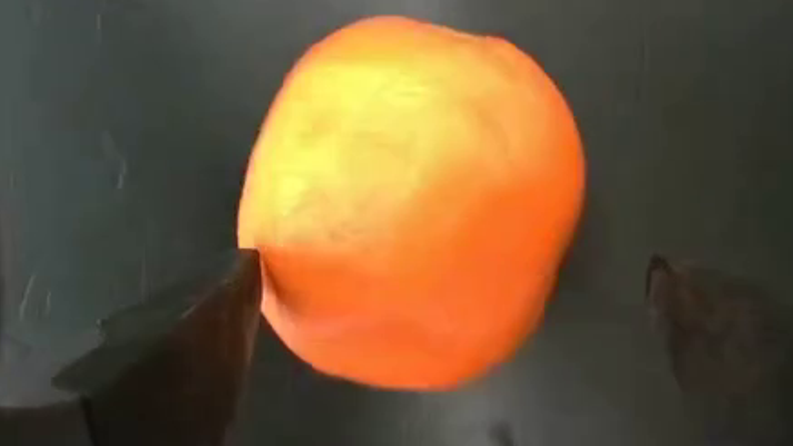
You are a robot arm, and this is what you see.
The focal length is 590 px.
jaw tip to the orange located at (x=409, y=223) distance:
2.1 centimeters.
